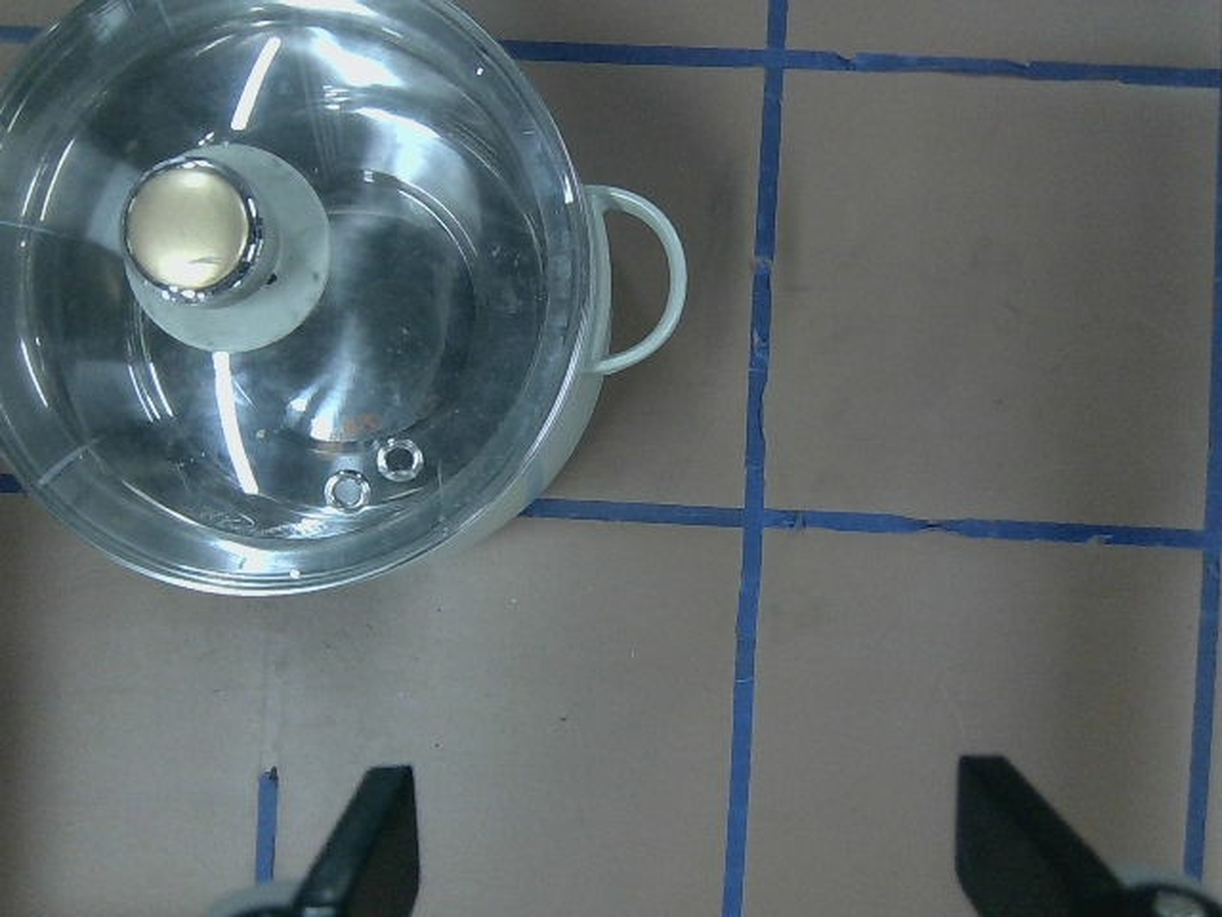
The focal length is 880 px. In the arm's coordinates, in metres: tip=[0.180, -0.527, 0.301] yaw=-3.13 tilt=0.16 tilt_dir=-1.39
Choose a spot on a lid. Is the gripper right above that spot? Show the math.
Lid: pixel (294, 247)
Where the gripper would land: (657, 605)
Error right in the image ≈ -0.120 m
Error up in the image ≈ 0.139 m
Image right, in the arm's axes = (cos(yaw), sin(yaw)) = (cos(-3.13), sin(-3.13)) = (-1.000, -0.012)
Image up, in the arm's axes = (-sin(yaw), cos(yaw)) = (0.012, -1.000)
Move = error right * image right + error up * image up = -0.120 * (-1.000, -0.012) + 0.139 * (0.012, -1.000) = (0.122, -0.138) m
New position = tip + move = (0.180, -0.527) + (0.122, -0.138) = (0.302, -0.665) m
Distance to move = sqrt(0.122^2 + (-0.138)^2) = 0.184 m
Lined up (within 0.02 m)? 0.184 >= 0.02, so no
